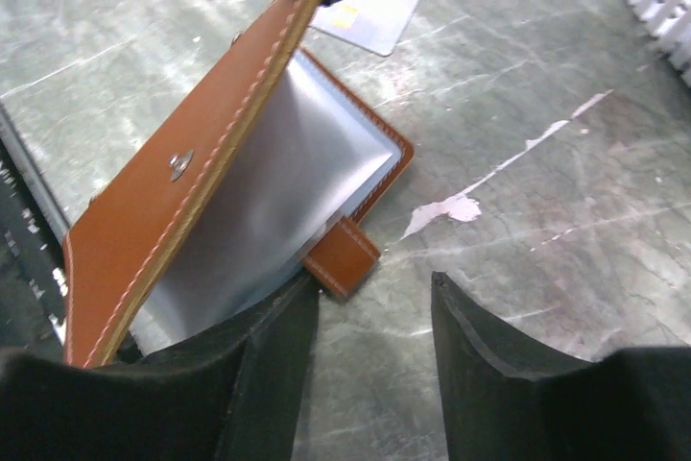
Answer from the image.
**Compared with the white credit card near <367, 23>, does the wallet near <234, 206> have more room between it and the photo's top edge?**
yes

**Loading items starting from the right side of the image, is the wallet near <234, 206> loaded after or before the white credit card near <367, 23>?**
after

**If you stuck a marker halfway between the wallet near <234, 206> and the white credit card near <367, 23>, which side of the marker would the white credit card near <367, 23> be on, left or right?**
right

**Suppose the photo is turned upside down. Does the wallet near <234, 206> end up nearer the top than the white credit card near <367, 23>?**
yes

